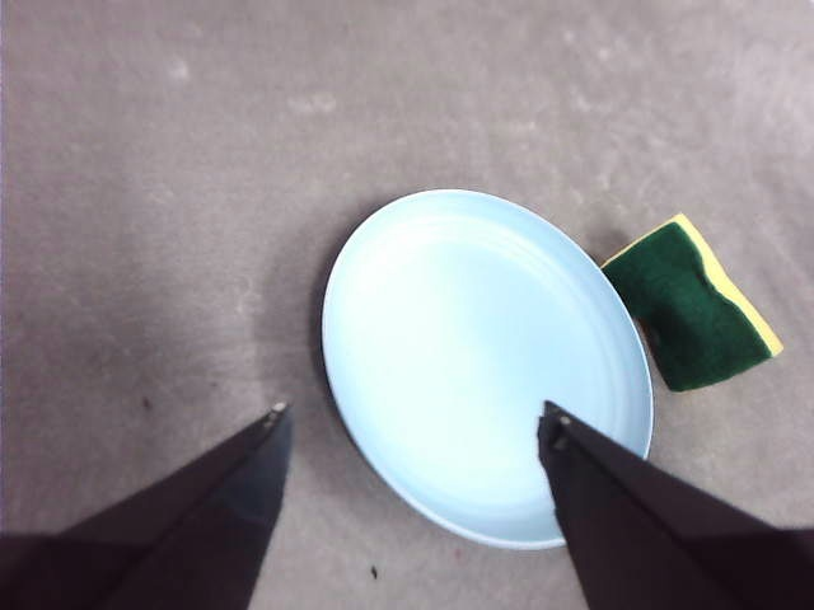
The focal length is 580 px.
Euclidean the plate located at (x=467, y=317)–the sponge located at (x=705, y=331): 149 mm.
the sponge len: 100 mm.
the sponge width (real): 64 mm.
